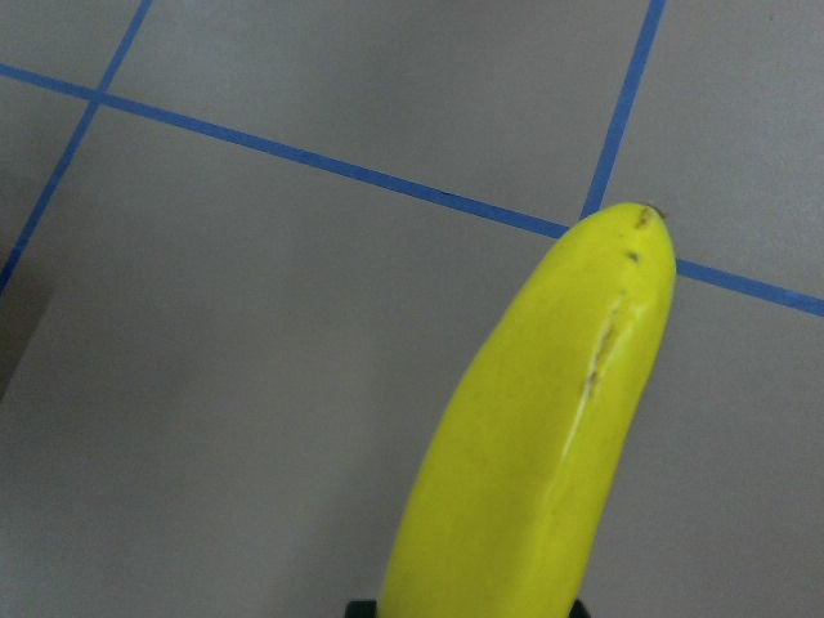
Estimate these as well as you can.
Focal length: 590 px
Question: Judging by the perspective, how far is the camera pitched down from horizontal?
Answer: approximately 73 deg

